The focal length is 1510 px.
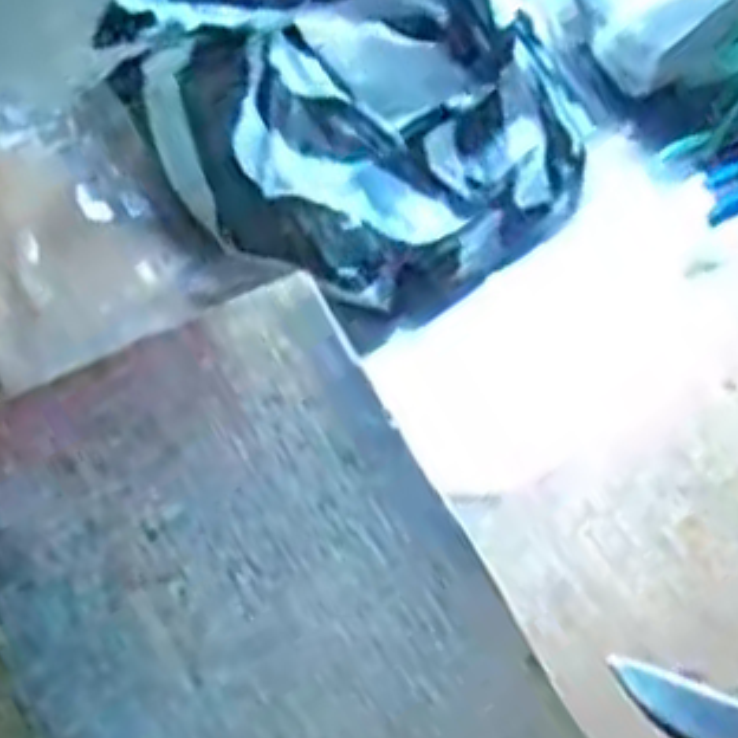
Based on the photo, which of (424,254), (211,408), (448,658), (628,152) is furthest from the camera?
(628,152)

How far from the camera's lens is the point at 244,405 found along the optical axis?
0.63 meters

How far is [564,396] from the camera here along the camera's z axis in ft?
2.28

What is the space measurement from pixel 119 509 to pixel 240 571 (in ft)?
0.18

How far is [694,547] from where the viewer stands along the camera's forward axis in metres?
0.64

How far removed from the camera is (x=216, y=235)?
758 millimetres

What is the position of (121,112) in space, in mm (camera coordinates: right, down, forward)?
(-127, -132, 804)

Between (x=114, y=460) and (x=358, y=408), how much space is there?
0.329 feet

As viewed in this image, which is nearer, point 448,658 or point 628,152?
point 448,658

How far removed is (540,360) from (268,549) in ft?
0.60

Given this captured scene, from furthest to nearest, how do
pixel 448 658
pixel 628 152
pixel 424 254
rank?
pixel 628 152 > pixel 424 254 > pixel 448 658

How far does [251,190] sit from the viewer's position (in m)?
0.74

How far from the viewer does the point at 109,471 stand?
0.62 metres

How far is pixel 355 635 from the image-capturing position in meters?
0.57

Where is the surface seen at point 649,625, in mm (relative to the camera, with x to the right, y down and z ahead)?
(117, 107, 617)

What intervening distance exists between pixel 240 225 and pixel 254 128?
1.89 inches

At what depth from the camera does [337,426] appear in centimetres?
62.4

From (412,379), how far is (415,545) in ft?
0.44

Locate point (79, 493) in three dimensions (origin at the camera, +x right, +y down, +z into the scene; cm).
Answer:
(-11.4, 5.0, 61.2)

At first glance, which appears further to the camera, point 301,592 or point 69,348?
point 69,348

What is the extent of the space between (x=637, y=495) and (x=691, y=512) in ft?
0.08

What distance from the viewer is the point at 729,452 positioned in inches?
26.21
